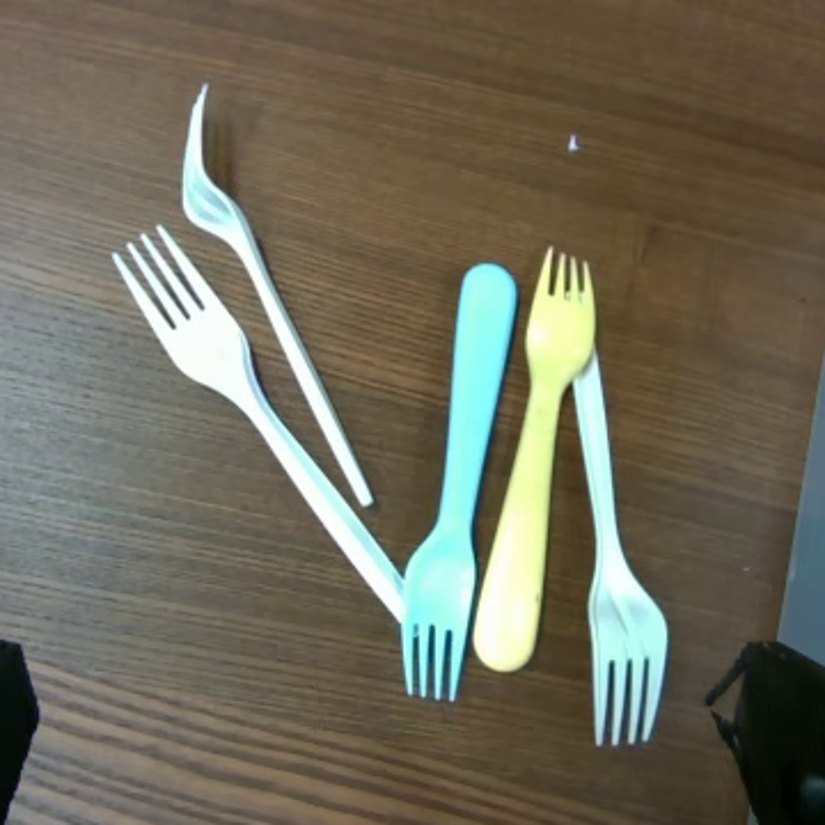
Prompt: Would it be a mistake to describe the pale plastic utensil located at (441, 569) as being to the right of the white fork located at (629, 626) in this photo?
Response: yes

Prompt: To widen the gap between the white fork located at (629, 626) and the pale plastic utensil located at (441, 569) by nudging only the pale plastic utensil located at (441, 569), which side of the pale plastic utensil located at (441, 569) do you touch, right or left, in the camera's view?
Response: right

